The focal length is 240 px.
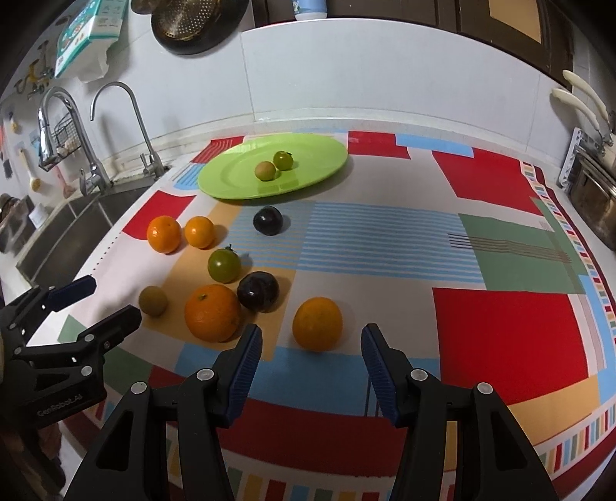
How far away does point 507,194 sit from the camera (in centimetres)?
25.8

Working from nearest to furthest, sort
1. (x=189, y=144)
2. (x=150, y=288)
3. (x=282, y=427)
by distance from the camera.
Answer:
(x=282, y=427)
(x=150, y=288)
(x=189, y=144)

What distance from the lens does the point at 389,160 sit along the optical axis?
321 millimetres

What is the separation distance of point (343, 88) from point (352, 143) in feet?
0.36

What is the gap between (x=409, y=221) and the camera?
224mm

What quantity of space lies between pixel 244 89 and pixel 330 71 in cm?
16.7

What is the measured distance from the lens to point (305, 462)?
0.326 ft

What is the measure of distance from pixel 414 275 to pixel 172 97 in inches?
22.63

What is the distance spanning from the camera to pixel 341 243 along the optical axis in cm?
21.0

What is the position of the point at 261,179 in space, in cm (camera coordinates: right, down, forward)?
(-6.4, -11.0, 28.5)

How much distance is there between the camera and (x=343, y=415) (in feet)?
0.39

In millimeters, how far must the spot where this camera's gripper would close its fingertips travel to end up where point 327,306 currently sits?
17

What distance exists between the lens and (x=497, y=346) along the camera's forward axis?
0.422ft

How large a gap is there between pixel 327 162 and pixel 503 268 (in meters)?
0.25

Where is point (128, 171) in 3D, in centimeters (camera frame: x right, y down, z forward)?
(-52.2, -26.6, 48.7)

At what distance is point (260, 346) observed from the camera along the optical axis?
0.11 metres

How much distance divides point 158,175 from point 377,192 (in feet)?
1.50

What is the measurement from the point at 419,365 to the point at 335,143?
31.6 cm

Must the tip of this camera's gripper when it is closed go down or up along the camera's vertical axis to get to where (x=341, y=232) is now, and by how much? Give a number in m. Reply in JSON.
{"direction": "up", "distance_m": 0.067}

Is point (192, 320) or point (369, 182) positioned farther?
point (369, 182)

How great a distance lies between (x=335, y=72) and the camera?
0.31 metres

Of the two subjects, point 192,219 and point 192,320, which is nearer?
point 192,320

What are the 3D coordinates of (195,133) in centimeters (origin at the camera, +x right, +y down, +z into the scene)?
(-25.9, -29.5, 42.5)

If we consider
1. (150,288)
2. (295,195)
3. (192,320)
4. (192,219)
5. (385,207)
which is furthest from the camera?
(295,195)

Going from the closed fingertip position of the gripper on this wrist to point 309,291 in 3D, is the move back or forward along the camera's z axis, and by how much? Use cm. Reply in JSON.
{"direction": "forward", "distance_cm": 4.9}

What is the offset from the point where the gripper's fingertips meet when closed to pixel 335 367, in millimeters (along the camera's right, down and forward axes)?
(14, 27, 9)

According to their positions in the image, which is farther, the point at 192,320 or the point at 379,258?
the point at 379,258
